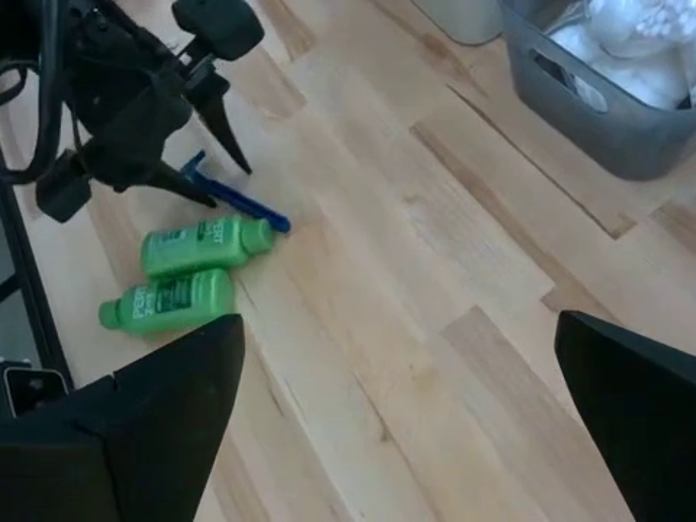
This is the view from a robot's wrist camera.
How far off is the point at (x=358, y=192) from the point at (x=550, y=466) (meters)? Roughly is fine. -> approximately 0.21 m
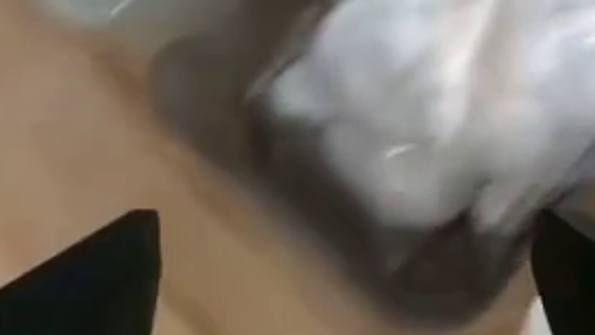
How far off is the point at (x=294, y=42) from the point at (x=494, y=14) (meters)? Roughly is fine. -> approximately 0.09 m
